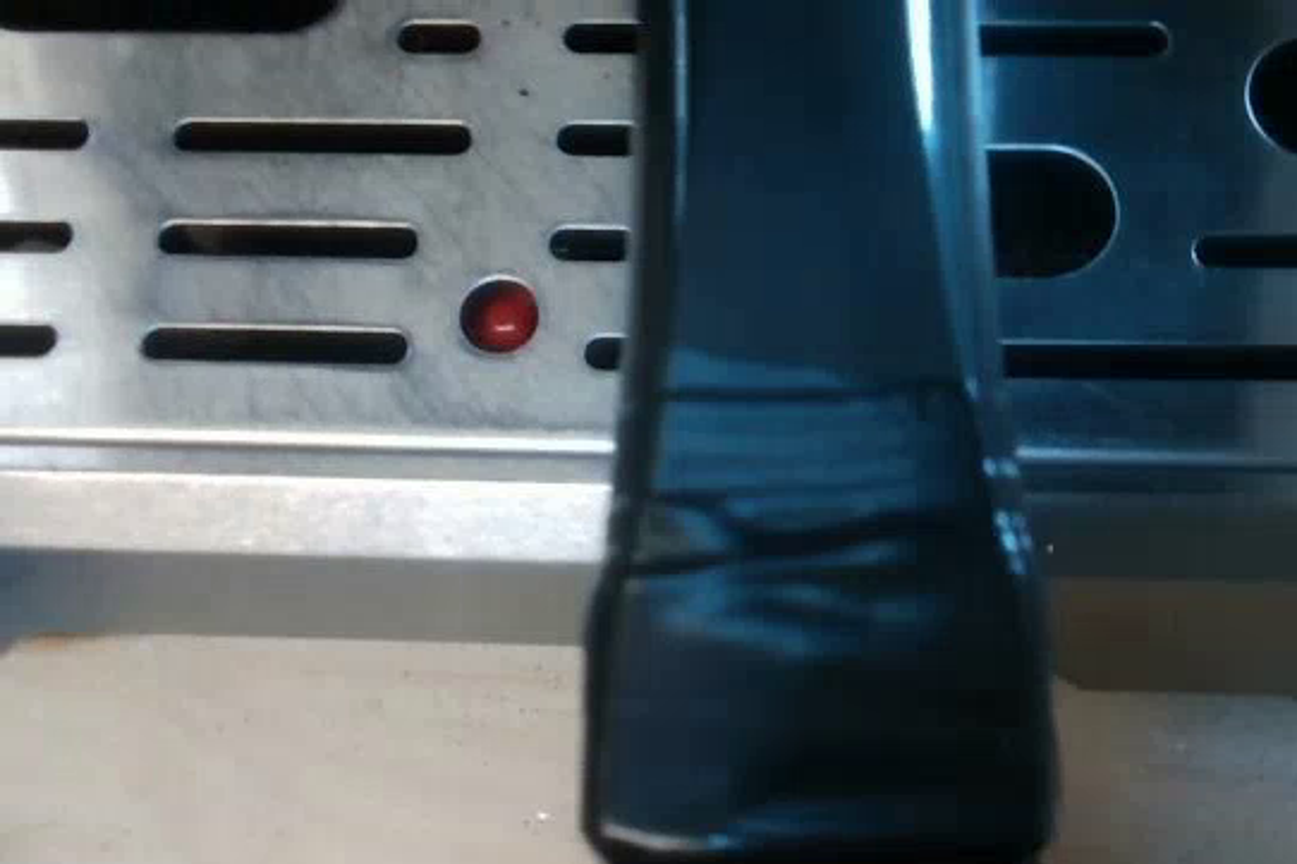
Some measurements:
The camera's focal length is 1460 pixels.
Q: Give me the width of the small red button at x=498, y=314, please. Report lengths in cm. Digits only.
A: 1
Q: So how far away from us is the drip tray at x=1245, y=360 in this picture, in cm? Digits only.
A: 20
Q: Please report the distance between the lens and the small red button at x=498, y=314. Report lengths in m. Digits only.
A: 0.21
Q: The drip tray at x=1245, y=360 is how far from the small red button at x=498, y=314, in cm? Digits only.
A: 10
